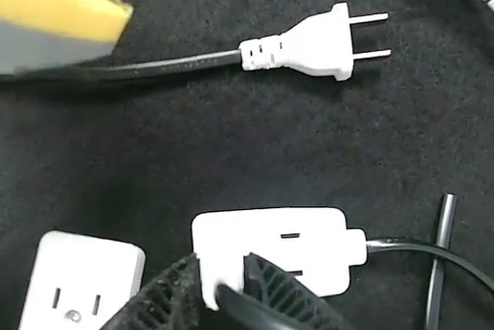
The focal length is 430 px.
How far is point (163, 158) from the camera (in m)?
0.156
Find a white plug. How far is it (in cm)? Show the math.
Position in the image: (314, 48)
Edges: (306, 18), (329, 75)
Size in the image = sqrt((329 - 306)**2 + (75 - 18)**2) = 61 px
Real size ~ 2.1 cm
Distance from the camera = focal length * real size / size in the image = 430 * 2.1 / 61 = 14.8 cm
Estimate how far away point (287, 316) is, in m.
0.104
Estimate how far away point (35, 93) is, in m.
0.154
